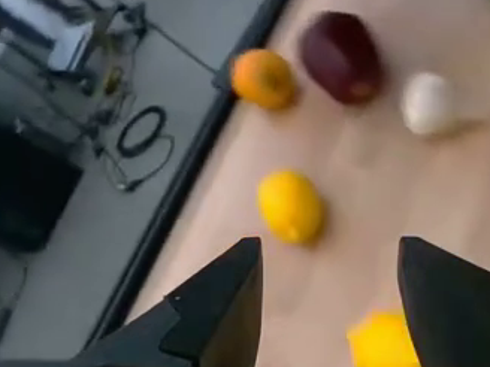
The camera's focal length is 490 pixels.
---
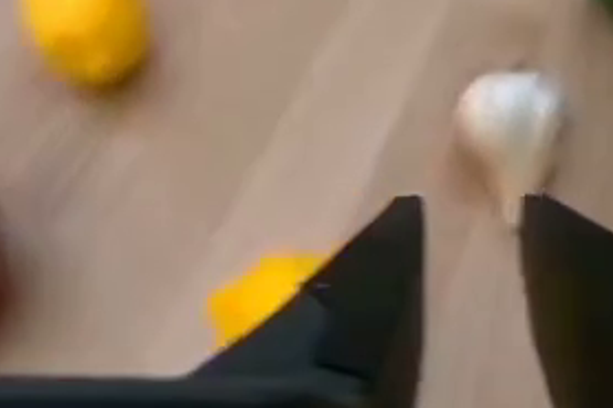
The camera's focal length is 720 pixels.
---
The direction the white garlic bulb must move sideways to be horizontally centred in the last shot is left.
